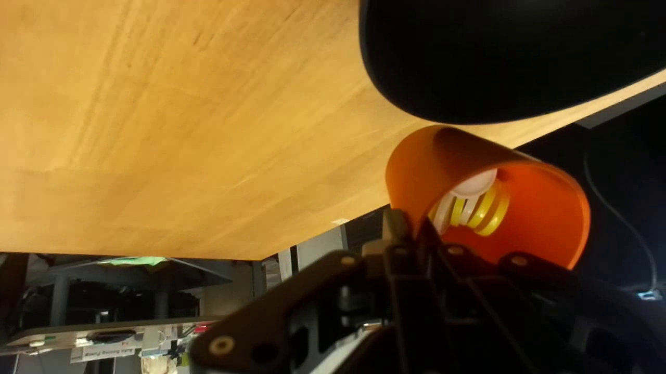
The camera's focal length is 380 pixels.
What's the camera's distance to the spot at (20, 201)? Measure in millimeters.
About 376 mm
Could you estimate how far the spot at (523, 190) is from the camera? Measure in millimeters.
About 190 mm
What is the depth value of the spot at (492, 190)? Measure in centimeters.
About 20.0 cm
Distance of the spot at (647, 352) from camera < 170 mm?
Yes
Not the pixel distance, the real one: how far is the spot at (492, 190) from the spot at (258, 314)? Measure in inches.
About 5.9 in
